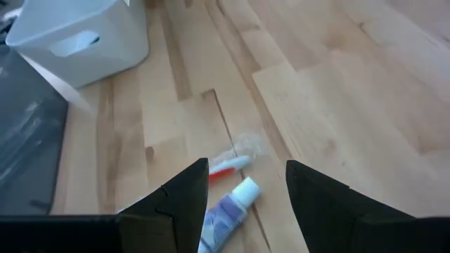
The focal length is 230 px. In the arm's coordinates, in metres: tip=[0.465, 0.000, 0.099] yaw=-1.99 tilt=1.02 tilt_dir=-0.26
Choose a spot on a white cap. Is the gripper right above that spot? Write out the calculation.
White cap: at (246, 191)
Going straight down, the gripper lands at: (267, 216)
Error right in the image ≈ -0.012 m
Error up in the image ≈ 0.014 m
Image right, in the arm's axes = (cos(yaw), sin(yaw)) = (cos(-1.99), sin(-1.99)) = (-0.407, -0.913)
Image up, in the arm's axes = (-sin(yaw), cos(yaw)) = (0.913, -0.407)
Move = error right × image right + error up × image up = -0.012 × (-0.407, -0.913) + 0.014 × (0.913, -0.407) = (0.018, 0.005) m
New position = tip + move = (0.465, 0.000) + (0.018, 0.005) = (0.483, 0.005) m
Length of the move = √(0.018² + 0.005²) = 0.019 m
Lined up (within 0.02 m)? 0.019 < 0.02, so yes
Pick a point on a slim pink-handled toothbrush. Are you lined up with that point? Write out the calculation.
Slim pink-handled toothbrush: at (226, 164)
Going straight down, the gripper lands at: (267, 216)
Error right in the image ≈ -0.029 m
Error up in the image ≈ 0.044 m
Image right, in the arm's axes = (cos(yaw), sin(yaw)) = (cos(-1.99), sin(-1.99)) = (-0.407, -0.913)
Image up, in the arm's axes = (-sin(yaw), cos(yaw)) = (0.913, -0.407)
Move = error right × image right + error up × image up = -0.029 × (-0.407, -0.913) + 0.044 × (0.913, -0.407) = (0.052, 0.009) m
New position = tip + move = (0.465, 0.000) + (0.052, 0.009) = (0.517, 0.009) m
Length of the move = √(0.052² + 0.009²) = 0.053 m
Lined up (within 0.02 m)? 0.053 ≥ 0.02, so no
